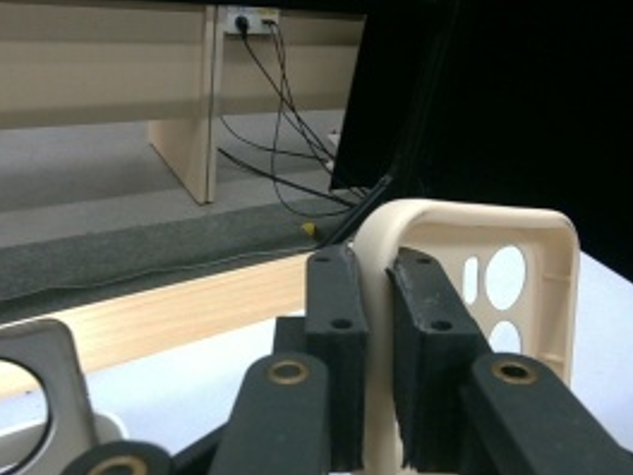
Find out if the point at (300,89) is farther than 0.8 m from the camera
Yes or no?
Yes.
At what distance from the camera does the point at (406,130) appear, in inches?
Approximately 60.6 in.
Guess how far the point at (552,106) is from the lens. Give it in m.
I'd estimate 1.189 m.
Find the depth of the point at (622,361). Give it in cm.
The camera is 46.9 cm from the point at (622,361).
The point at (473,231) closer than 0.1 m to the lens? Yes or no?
No.
